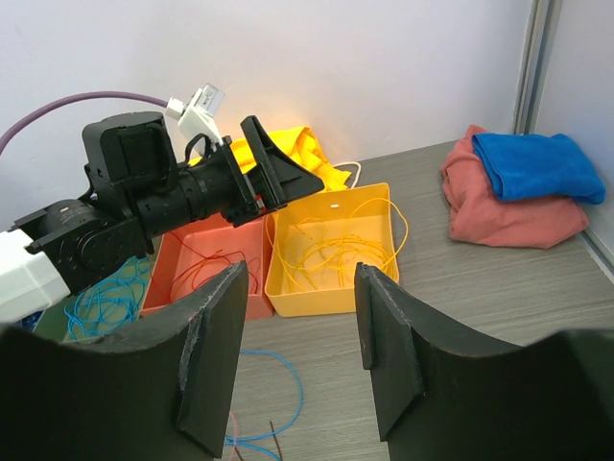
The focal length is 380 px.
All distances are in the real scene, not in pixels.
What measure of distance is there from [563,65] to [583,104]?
0.07 metres

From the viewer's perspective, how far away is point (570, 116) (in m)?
0.58

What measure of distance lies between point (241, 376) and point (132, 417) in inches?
18.57

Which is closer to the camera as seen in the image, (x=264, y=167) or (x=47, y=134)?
(x=264, y=167)

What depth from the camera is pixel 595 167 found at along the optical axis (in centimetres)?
54.1

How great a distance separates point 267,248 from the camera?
58.8 cm

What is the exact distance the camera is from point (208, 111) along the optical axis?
16.14 inches

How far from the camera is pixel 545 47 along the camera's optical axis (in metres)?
0.60

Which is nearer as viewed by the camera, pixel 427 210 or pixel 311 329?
pixel 311 329

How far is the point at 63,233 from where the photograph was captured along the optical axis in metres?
0.30

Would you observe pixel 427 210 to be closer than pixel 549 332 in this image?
No

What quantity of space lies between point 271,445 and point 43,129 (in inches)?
27.00

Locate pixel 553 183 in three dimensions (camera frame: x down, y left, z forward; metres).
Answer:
(-0.063, -0.334, 0.507)

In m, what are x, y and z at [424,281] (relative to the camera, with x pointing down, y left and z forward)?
(0.074, -0.166, 0.536)

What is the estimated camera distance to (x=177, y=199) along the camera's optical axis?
370 mm

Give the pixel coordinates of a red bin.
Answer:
[159,300]

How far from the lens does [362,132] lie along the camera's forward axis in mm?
730

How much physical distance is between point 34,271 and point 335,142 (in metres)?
0.57

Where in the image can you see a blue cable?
[301, 388]
